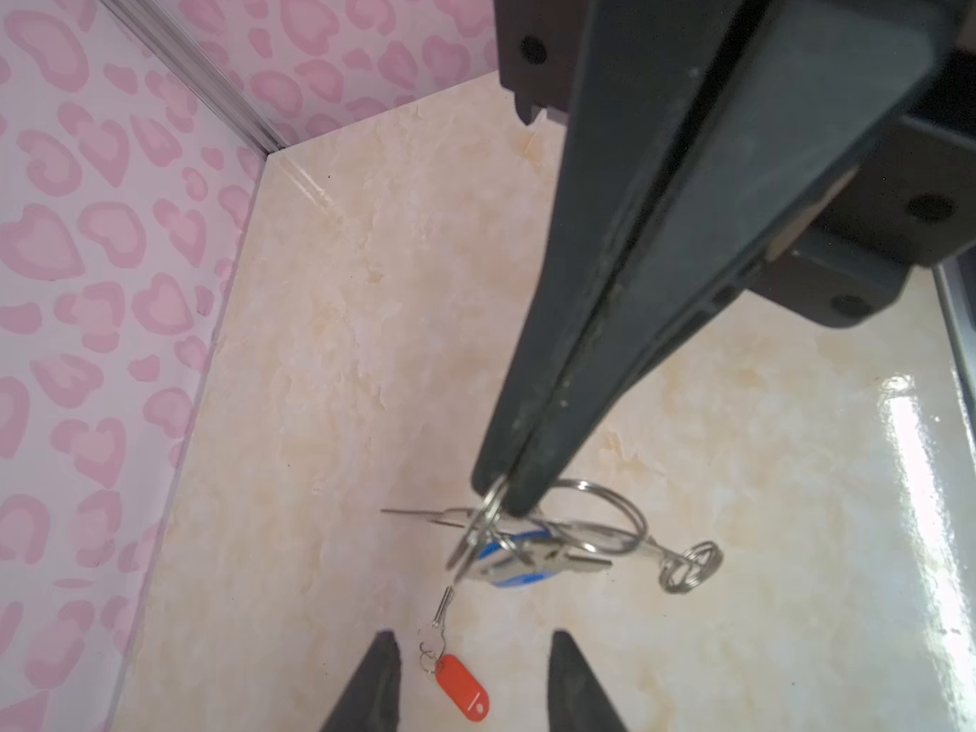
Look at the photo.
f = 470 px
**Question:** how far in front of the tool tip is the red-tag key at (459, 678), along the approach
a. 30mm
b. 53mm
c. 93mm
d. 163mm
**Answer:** d

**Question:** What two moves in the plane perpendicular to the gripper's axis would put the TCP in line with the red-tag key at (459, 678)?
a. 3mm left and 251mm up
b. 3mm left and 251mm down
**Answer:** b

